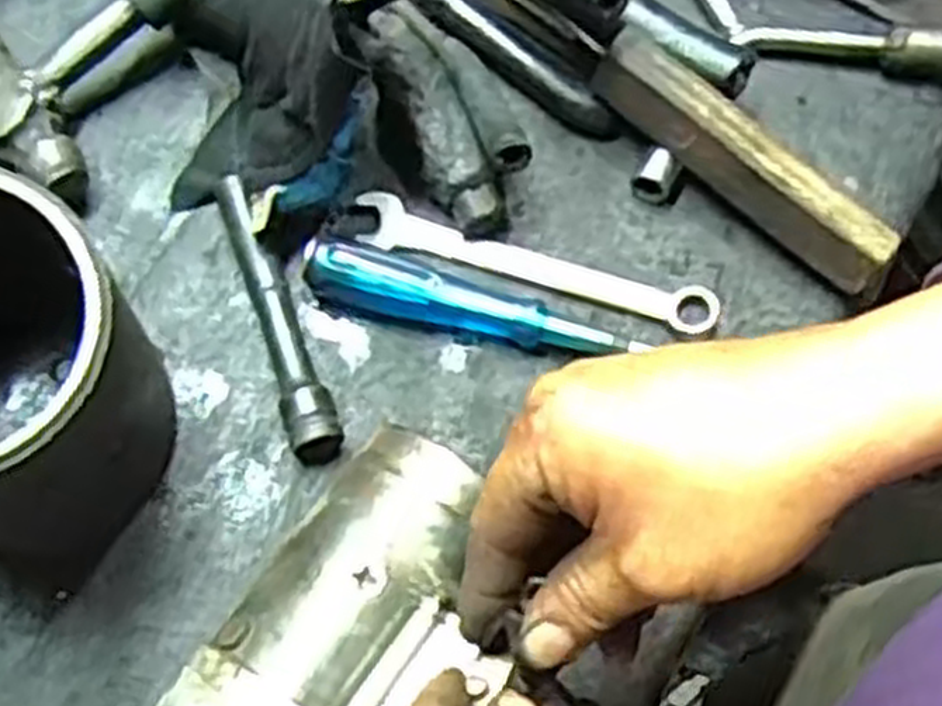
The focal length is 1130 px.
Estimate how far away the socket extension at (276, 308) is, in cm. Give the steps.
Opposite edges: (236, 176), (322, 465)
Actual size across the view ~ 13.1 cm
Size in the image = sqrt((322 - 236)**2 + (465 - 176)**2) = 302 px
Distance = focal length * actual size / size in the image = 1130 * 13.1 / 302 = 49.0 cm
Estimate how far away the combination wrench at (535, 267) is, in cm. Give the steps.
Opposite edges: (355, 204), (721, 311)
Actual size across the view ~ 17.0 cm
Size in the image = sqrt((721 - 355)**2 + (311 - 204)**2) = 381 px
Distance = focal length * actual size / size in the image = 1130 * 17.0 / 381 = 50.4 cm
